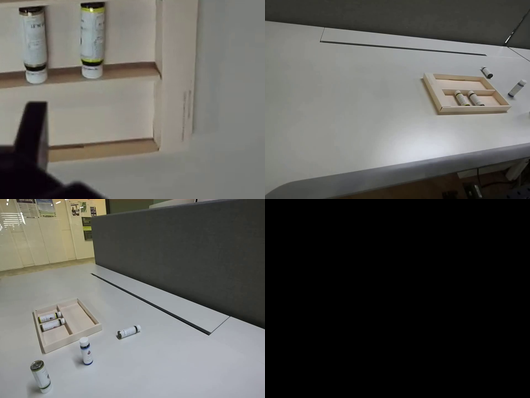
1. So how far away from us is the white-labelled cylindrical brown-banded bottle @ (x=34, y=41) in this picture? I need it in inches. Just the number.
17.3
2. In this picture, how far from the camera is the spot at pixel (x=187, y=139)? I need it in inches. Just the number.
20.8
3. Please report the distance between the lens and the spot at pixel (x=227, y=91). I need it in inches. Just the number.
21.4
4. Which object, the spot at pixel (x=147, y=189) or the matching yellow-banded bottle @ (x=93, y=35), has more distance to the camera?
spot at pixel (x=147, y=189)
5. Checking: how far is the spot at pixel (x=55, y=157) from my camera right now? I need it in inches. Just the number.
20.0
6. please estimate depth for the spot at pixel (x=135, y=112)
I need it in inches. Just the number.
20.5
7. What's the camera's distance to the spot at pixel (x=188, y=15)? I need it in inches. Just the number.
18.4
